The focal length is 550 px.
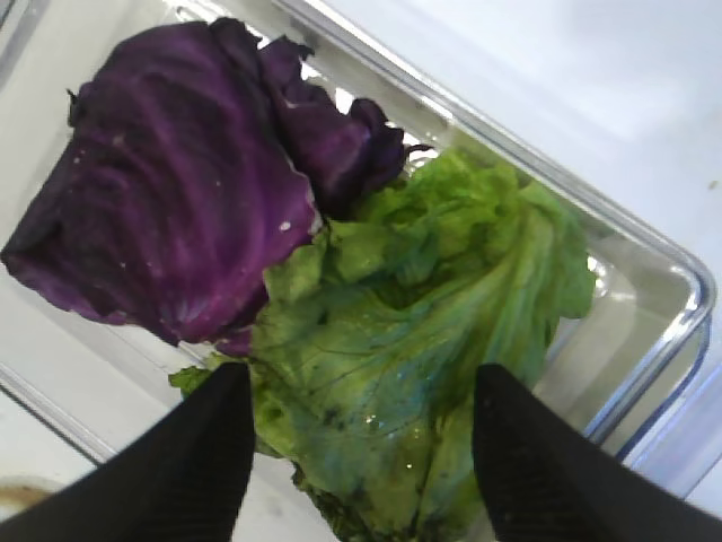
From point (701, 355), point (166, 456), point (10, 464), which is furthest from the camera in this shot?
point (10, 464)

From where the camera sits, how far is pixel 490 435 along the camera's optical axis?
86 mm

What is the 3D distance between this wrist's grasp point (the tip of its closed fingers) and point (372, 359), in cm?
4.3

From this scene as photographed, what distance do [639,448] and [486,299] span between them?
0.272 ft

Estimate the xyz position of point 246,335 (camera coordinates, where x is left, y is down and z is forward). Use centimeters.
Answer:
(3.5, 2.5, 16.5)

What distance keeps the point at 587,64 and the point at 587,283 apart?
71 millimetres

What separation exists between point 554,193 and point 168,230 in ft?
0.352

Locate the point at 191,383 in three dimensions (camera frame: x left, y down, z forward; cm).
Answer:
(6.1, 4.5, 19.4)

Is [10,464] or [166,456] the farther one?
[10,464]

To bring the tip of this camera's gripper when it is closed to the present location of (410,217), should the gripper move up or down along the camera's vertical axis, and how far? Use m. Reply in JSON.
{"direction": "up", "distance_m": 0.043}

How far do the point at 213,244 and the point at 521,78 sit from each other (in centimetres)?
11.1

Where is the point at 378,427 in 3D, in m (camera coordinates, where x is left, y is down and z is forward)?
(-0.004, 0.051, 0.162)

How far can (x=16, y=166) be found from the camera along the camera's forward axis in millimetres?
209

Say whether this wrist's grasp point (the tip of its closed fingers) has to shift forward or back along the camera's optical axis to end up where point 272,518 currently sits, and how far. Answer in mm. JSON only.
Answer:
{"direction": "back", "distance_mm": 29}

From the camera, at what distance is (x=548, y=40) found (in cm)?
17.9

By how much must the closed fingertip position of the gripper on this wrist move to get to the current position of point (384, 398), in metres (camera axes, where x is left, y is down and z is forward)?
(-0.006, 0.009, 0.042)

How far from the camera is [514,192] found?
0.149 m

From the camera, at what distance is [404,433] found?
0.163 m

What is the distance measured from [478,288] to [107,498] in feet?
0.365

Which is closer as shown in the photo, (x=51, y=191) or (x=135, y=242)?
(x=135, y=242)

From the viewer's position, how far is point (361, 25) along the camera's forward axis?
0.184 m

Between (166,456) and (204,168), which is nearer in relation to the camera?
(166,456)

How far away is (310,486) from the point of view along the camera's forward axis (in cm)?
18.3

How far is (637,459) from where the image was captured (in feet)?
0.611

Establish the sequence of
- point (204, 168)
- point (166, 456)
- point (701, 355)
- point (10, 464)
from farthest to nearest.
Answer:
1. point (10, 464)
2. point (701, 355)
3. point (204, 168)
4. point (166, 456)

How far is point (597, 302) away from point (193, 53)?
148 mm

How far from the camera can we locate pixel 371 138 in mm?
157
